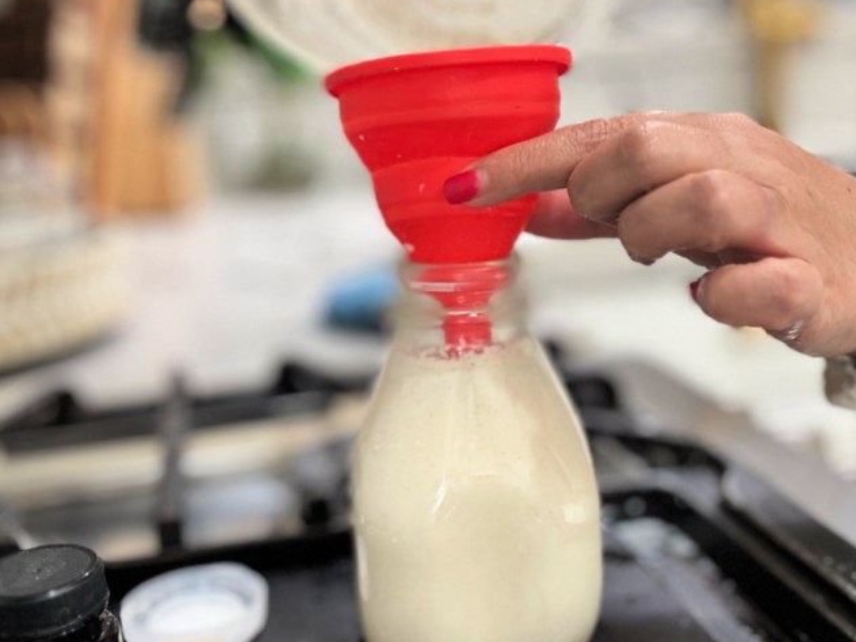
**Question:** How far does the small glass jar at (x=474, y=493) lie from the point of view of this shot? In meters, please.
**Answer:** 0.419m

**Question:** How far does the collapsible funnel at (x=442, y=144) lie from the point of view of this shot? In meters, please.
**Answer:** 0.394m

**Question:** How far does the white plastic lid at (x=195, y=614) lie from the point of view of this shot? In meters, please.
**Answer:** 0.487m

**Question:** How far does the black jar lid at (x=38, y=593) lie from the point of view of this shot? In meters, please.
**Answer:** 0.363m

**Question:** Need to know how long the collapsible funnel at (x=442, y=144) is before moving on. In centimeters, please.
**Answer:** 9.1cm

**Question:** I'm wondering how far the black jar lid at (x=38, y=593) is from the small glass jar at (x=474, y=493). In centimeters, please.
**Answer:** 13.8cm

